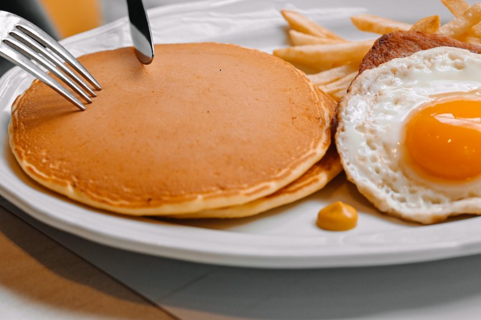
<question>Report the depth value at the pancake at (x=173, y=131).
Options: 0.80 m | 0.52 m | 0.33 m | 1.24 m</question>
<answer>0.33 m</answer>
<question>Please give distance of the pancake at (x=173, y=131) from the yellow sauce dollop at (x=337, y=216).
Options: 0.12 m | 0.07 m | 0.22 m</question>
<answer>0.07 m</answer>
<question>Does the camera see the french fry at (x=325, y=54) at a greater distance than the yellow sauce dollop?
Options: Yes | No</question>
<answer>Yes</answer>
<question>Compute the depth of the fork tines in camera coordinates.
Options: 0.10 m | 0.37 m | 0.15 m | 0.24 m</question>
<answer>0.37 m</answer>
